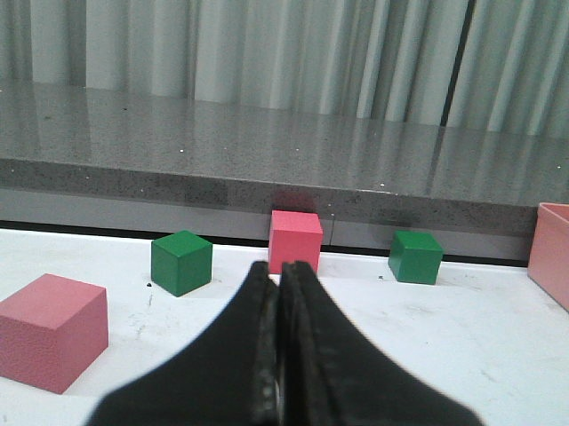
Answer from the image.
Seen from the camera, does reaching the green cube at 180,268 from its left put the hand between the red cube at 295,239 and the green cube at 180,268?
=> no
With pixel columns counted from the left edge, is the centre column minus the pink bin at 548,268's column positive or negative?
=> negative
If you listed the objects in the order a Hebrew reader scans a line, which comes last, the red cube at 295,239 or the green cube at 180,268?
=> the green cube
For the quickest grab of the pink bin at 548,268, should the gripper parked at the right or left edge of the picture be used?
=> right
